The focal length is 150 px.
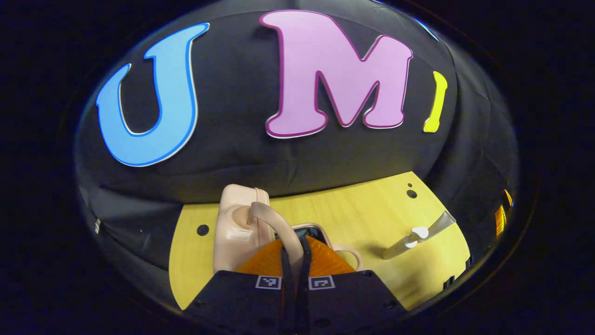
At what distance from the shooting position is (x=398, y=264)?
0.935 ft

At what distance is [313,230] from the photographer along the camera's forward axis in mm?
364

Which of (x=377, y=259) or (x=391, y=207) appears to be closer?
(x=377, y=259)

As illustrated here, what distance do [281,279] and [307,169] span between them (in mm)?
356

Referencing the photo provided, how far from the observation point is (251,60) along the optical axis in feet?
0.535

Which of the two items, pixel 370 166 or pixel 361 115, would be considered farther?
pixel 370 166

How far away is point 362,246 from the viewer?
363mm

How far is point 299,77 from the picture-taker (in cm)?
20.9

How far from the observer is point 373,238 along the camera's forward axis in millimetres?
382

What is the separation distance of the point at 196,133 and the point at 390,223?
0.613m

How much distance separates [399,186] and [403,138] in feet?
0.880

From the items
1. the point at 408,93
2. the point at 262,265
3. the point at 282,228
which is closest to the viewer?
the point at 262,265

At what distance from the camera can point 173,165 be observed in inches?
10.64

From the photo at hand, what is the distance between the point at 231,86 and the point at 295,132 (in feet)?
0.533

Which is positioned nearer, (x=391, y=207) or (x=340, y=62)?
(x=340, y=62)

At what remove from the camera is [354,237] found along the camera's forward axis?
1.280 feet

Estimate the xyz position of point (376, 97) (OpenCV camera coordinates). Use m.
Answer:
(0.171, -0.187, 0.270)

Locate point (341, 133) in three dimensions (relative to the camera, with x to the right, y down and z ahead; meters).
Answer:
(0.096, -0.098, 0.334)

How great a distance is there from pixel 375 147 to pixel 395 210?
0.929 ft

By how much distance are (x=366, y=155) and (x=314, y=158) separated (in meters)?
0.169

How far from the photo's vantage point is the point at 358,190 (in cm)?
54.7

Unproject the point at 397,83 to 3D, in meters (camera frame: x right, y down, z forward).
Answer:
(0.231, -0.238, 0.243)

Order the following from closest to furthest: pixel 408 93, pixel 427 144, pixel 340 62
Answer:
pixel 340 62, pixel 408 93, pixel 427 144
